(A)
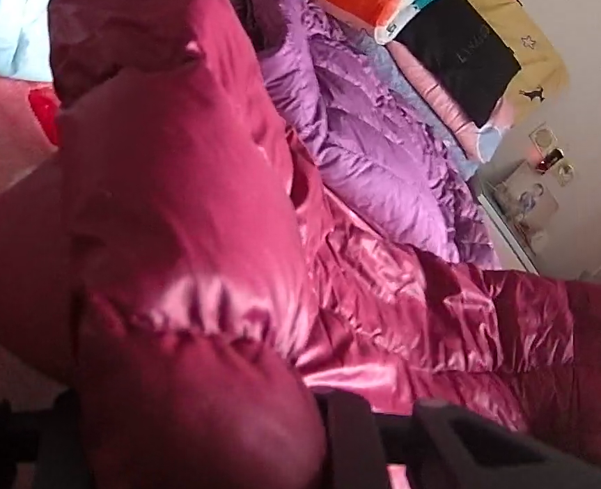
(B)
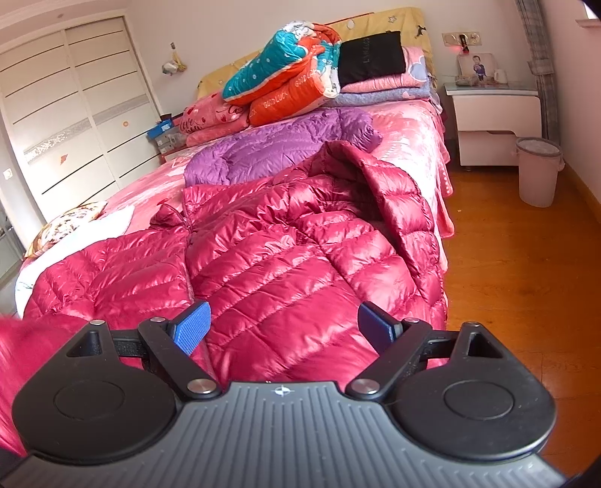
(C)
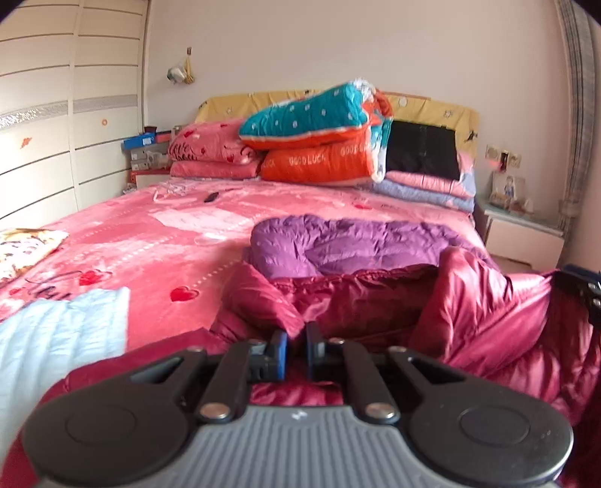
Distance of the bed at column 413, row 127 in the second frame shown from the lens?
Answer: about 73.6 cm
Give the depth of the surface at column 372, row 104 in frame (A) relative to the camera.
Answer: about 60.0 cm
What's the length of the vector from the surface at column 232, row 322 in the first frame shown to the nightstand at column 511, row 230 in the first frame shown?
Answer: about 167.8 cm
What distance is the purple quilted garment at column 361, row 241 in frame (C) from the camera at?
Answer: about 50.1 cm
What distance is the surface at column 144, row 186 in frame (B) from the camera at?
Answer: about 123.7 cm
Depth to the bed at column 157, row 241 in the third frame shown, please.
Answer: about 65.2 cm
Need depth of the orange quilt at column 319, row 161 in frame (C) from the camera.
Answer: about 115.8 cm
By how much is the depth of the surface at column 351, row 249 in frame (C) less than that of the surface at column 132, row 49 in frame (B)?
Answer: 165.3 cm
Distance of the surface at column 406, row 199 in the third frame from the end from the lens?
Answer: about 56.2 cm
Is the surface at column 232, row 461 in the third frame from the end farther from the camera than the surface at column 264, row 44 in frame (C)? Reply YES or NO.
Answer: NO
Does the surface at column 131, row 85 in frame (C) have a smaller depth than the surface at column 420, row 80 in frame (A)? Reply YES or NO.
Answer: NO
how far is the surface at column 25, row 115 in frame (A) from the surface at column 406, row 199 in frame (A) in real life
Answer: about 41.6 cm
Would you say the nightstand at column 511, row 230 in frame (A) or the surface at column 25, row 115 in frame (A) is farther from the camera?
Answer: the nightstand at column 511, row 230 in frame (A)
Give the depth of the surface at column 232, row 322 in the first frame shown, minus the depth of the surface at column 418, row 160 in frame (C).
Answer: -102.6 cm
